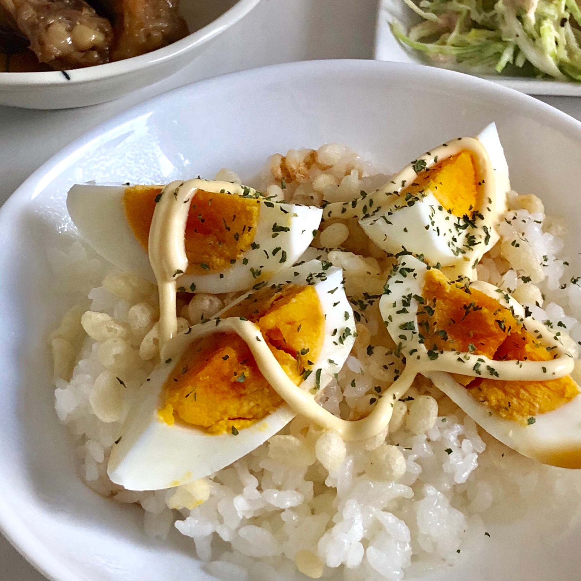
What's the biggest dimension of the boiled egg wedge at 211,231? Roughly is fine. 5 cm.
